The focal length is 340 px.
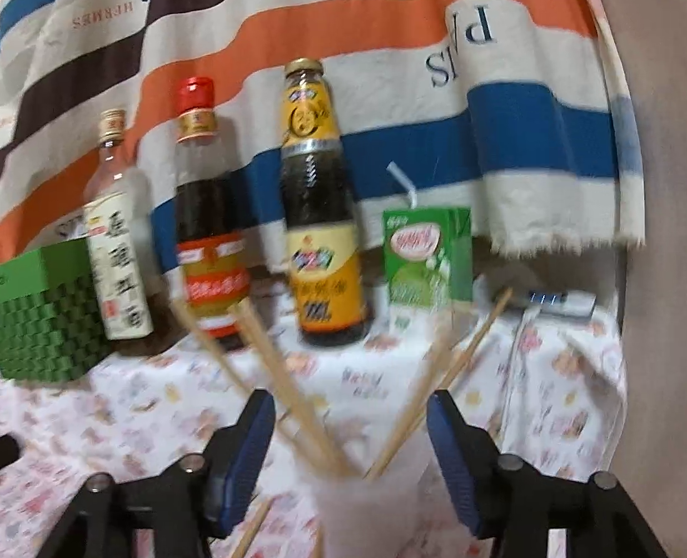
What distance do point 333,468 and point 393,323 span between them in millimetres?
136

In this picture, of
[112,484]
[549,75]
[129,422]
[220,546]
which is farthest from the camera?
[129,422]

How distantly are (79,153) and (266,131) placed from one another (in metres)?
0.257

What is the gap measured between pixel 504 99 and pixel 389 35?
0.481 ft

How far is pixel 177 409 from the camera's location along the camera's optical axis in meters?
0.266

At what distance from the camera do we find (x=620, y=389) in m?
0.213

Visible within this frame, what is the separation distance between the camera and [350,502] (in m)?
0.174

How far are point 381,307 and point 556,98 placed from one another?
0.838 feet

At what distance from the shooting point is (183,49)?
0.877 ft

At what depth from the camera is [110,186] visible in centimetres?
25.9

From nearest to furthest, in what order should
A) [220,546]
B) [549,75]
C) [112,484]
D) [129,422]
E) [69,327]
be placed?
[112,484] → [549,75] → [220,546] → [69,327] → [129,422]

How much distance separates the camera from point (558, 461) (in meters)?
0.277

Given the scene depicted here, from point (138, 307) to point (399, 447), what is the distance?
25.9 cm

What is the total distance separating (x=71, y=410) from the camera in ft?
0.877

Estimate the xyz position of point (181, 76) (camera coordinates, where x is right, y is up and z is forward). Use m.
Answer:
(-0.164, 0.209, 0.273)

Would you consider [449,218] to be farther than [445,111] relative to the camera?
No

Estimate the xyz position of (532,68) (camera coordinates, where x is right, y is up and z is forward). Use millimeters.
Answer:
(126, 147, 173)

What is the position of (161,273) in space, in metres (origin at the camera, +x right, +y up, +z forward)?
(-0.186, 0.009, 0.313)

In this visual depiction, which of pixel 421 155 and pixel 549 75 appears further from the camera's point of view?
pixel 421 155

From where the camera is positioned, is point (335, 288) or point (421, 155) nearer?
point (335, 288)

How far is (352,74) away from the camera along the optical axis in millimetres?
266

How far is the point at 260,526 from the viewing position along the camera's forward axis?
0.780 ft

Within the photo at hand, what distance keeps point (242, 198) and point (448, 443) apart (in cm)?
28.6
